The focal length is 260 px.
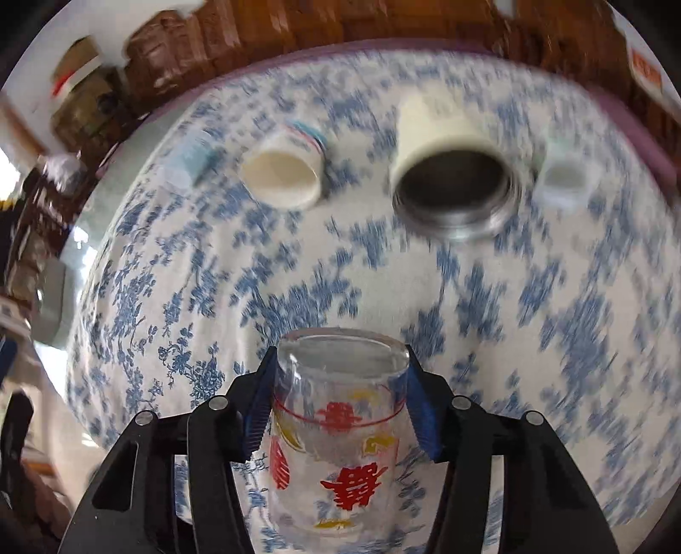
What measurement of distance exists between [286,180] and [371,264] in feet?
0.347

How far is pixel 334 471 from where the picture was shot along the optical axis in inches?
3.25

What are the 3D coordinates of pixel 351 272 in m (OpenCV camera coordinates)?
(0.010, -0.012, 0.201)

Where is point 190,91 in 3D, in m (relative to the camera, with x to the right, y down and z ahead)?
(-0.816, -1.077, 0.967)

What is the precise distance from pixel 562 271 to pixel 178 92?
5.990 feet

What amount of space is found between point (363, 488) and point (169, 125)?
0.783m

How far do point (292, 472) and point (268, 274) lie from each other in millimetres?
160

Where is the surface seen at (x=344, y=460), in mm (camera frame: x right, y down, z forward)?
(2, 65, 84)

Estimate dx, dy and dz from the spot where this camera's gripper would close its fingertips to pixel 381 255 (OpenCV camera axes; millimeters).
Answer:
(32, -62, 72)

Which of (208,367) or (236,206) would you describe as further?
(236,206)

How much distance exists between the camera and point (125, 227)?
314mm

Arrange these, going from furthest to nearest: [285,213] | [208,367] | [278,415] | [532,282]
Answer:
[285,213]
[208,367]
[532,282]
[278,415]

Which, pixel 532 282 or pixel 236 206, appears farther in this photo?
pixel 236 206

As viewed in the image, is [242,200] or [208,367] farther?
[242,200]

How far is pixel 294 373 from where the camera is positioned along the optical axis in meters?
0.090

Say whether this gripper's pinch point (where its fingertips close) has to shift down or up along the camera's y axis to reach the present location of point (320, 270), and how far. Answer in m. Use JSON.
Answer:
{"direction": "up", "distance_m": 0.050}

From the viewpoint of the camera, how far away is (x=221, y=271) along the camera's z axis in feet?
0.748

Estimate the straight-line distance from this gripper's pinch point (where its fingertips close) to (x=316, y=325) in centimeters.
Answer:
6.3

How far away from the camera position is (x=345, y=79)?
1.149 ft

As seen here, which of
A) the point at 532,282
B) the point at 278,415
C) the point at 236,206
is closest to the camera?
the point at 278,415

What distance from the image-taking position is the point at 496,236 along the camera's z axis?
0.186 m

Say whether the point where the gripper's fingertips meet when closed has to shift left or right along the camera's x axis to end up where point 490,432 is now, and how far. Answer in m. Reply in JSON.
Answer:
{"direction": "right", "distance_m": 0.044}

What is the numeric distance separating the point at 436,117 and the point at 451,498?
19.7cm

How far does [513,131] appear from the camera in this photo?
233 mm

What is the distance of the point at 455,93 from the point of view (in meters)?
0.284

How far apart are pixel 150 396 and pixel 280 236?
206 mm

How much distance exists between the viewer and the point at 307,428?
3.39 inches
